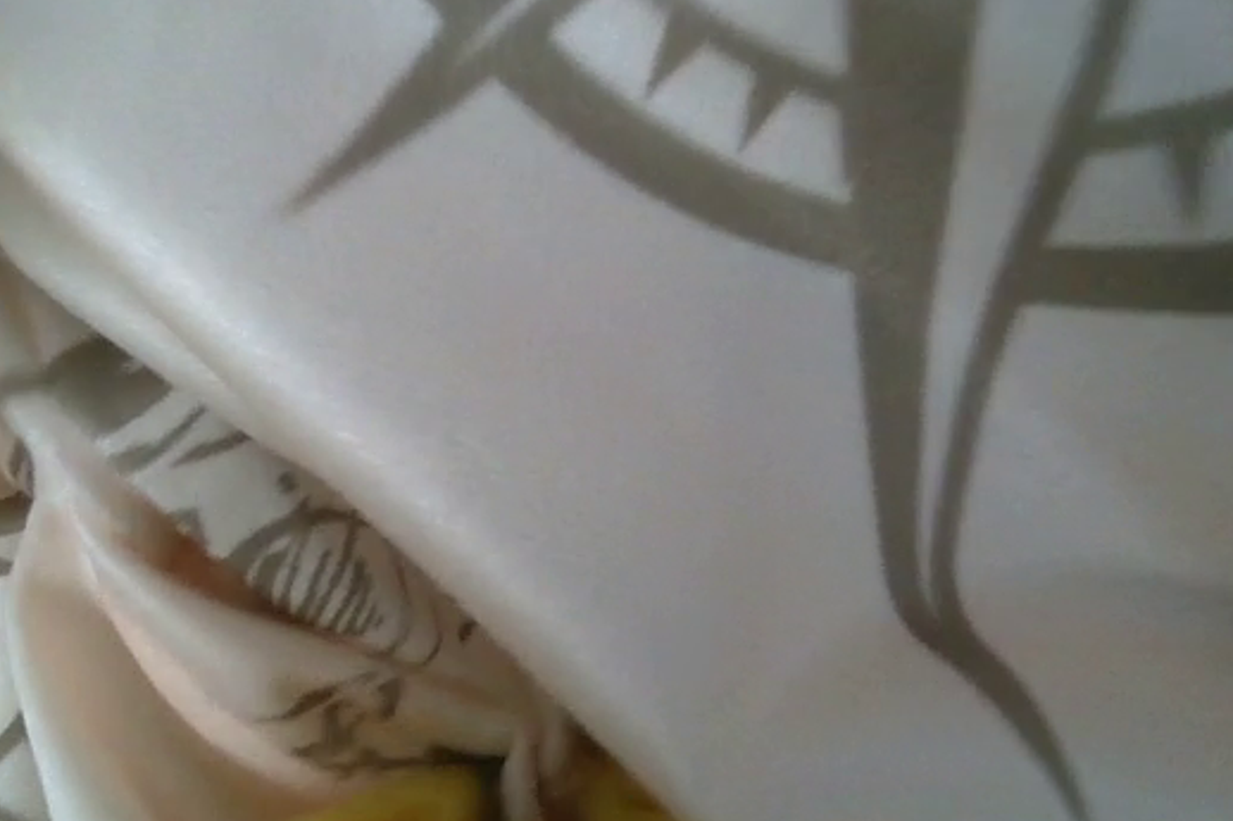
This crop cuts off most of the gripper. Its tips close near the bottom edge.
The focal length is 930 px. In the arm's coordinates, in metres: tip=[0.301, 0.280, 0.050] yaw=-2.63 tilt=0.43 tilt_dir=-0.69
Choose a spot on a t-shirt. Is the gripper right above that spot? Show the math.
T-shirt: at (710, 310)
Going straight down, the gripper lands at: (532, 805)
Error right in the image ≈ 0.017 m
Error up in the image ≈ 0.046 m
Image right, in the arm's axes = (cos(yaw), sin(yaw)) = (cos(-2.63), sin(-2.63)) = (-0.872, -0.490)
Image up, in the arm's axes = (-sin(yaw), cos(yaw)) = (0.490, -0.872)
Move = error right * image right + error up * image up = 0.017 * (-0.872, -0.490) + 0.046 * (0.490, -0.872) = (0.008, -0.048) m
New position = tip + move = (0.301, 0.280) + (0.008, -0.048) = (0.309, 0.232) m
Distance to move = sqrt(0.008^2 + (-0.048)^2) = 0.049 m
Lined up (within 0.02 m)? 0.049 >= 0.02, so no
